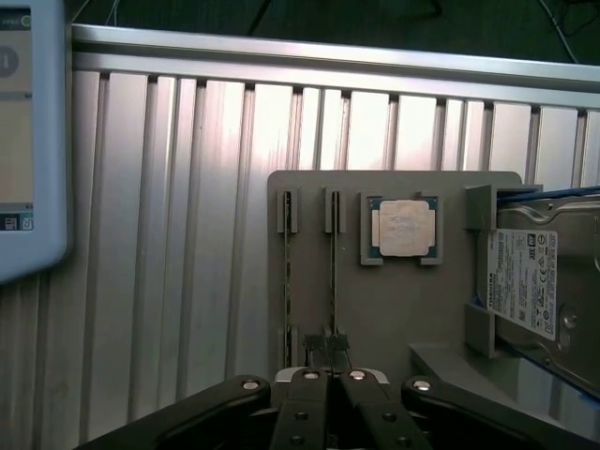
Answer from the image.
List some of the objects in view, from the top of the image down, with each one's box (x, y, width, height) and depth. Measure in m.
- light blue tablet: [0, 0, 70, 284]; 0.270 m
- gray plastic tray: [268, 171, 253, 211]; 0.299 m
- silver hard drive: [486, 195, 114, 201]; 0.211 m
- computer processor chip: [369, 197, 68, 60]; 0.285 m

